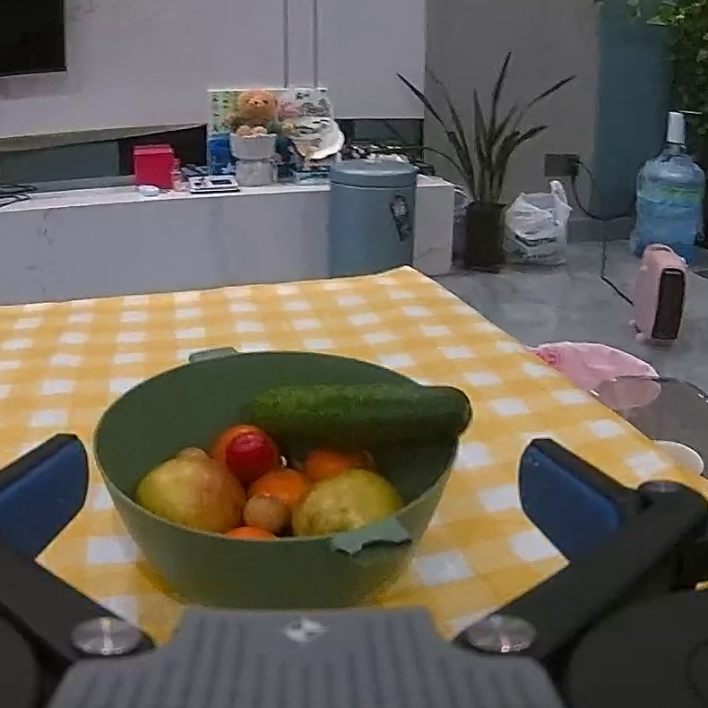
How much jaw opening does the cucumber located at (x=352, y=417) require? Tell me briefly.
The width of the cucumber located at (x=352, y=417) is 0.038 m.

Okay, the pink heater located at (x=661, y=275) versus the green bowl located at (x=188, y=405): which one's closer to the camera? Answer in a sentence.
For the pink heater located at (x=661, y=275) versus the green bowl located at (x=188, y=405), closer to the camera is the green bowl.

